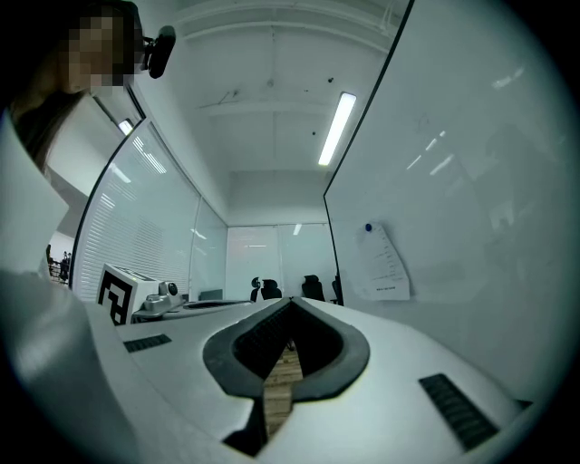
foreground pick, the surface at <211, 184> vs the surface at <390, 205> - the surface at <390, 205>
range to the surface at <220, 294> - 2.23 m
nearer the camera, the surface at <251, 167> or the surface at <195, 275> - the surface at <195, 275>
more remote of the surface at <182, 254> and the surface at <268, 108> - the surface at <268, 108>
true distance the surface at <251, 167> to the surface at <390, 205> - 3.32 m
